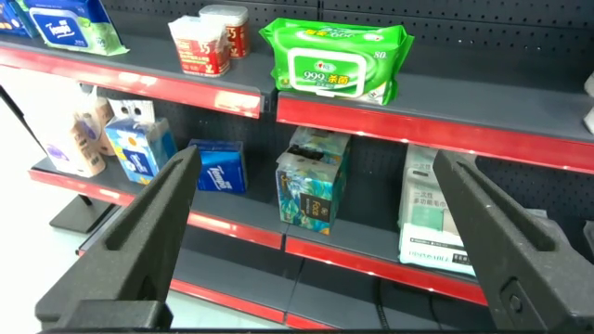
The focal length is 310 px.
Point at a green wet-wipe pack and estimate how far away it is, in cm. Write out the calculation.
Location: (335, 60)
Endpoints: (274, 58), (401, 66)
Size in pixels = √((401 - 274)² + (66 - 58)²) = 127 px
Physical size ≈ 18.2 cm
Depth = focal length · physical size / size in pixels = 310 · 18.2 / 127 = 44.4 cm
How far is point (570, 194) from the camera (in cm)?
77.9
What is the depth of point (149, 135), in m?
0.730
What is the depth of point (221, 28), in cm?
49.6
